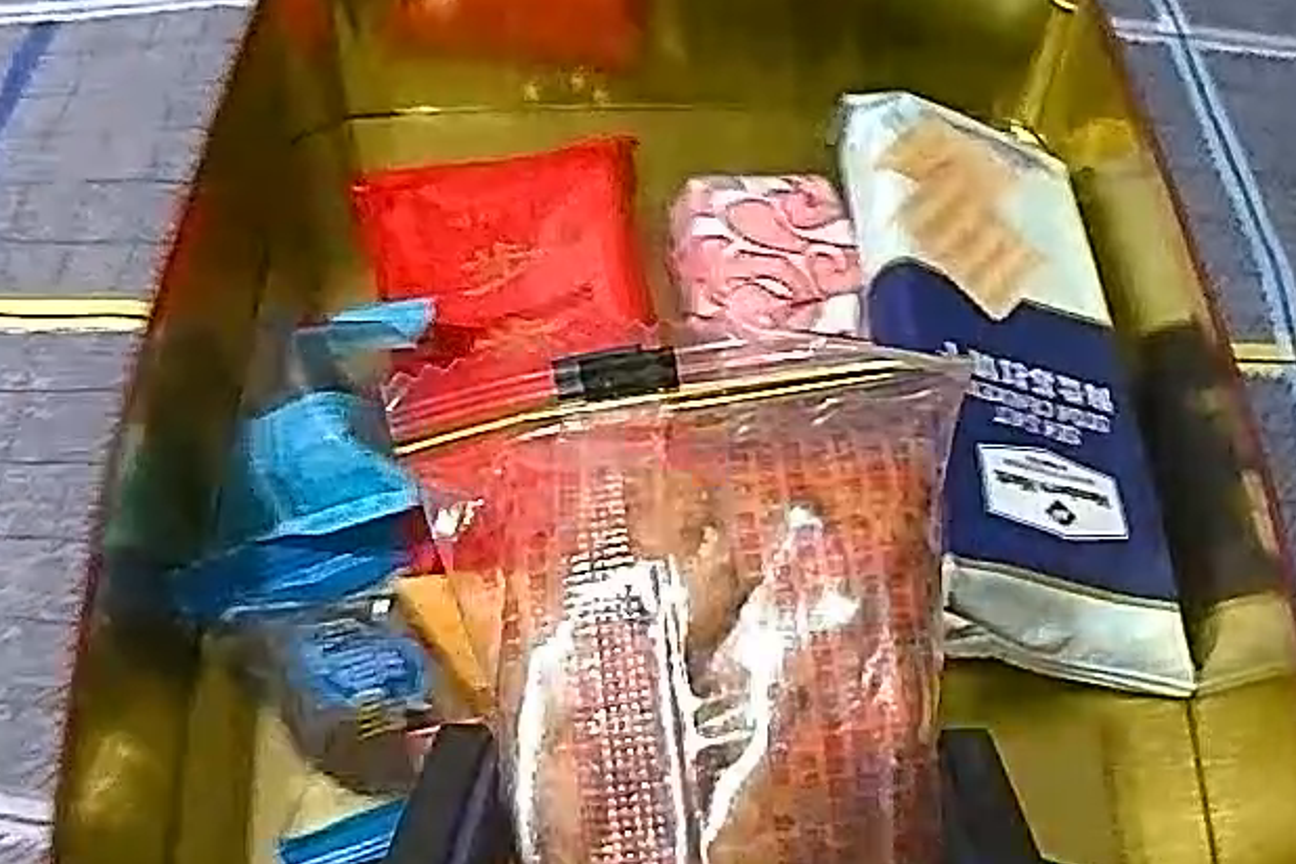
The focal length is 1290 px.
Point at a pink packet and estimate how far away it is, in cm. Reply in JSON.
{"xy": [764, 254], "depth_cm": 23.8}
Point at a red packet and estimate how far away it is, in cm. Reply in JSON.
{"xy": [498, 250], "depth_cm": 25.1}
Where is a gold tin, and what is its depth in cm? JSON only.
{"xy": [1253, 628], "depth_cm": 19.1}
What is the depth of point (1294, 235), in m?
0.287
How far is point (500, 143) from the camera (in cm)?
28.4
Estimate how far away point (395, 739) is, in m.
0.192
